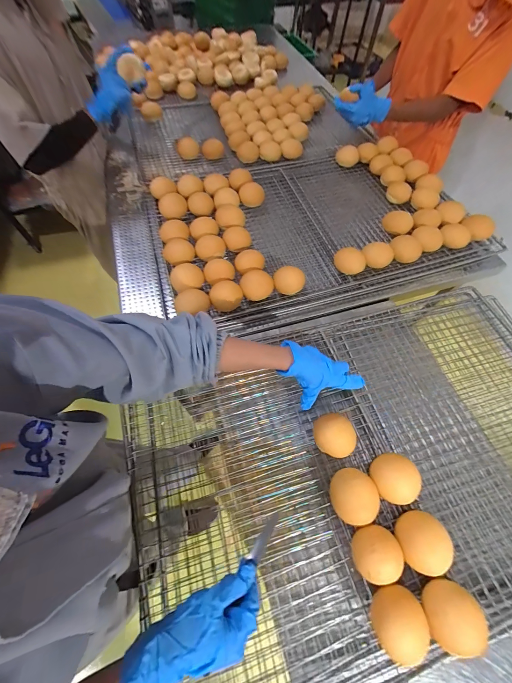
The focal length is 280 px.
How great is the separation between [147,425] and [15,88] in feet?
2.992

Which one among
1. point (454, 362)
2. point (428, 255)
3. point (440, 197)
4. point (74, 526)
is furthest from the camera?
point (440, 197)

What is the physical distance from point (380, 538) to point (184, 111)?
1566 millimetres

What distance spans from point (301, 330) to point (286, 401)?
176 millimetres

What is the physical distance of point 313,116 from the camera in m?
1.077

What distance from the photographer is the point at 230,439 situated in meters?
0.527

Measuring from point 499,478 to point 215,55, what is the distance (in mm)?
1871

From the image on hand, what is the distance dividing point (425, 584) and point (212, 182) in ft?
3.391

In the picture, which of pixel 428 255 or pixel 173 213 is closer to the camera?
pixel 428 255

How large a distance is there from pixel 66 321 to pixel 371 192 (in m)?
0.961

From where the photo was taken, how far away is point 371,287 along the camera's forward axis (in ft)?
2.343

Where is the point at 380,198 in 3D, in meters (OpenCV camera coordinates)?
(0.398, -0.459, 0.879)

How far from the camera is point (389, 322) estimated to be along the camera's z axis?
0.664m

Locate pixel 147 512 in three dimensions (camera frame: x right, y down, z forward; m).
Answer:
(-0.176, 0.277, 0.448)

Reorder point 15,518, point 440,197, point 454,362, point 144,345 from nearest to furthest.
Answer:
1. point 15,518
2. point 144,345
3. point 454,362
4. point 440,197

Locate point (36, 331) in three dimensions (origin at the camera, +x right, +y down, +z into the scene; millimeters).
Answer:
(-188, -9, 235)

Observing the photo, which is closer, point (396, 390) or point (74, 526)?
point (74, 526)

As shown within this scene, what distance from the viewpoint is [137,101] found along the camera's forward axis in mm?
1192

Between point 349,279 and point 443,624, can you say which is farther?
point 349,279

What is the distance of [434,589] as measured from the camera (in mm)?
402

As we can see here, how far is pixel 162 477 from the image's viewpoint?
18.78 inches

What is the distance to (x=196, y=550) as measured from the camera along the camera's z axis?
1.412 feet

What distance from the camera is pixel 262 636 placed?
1.278ft
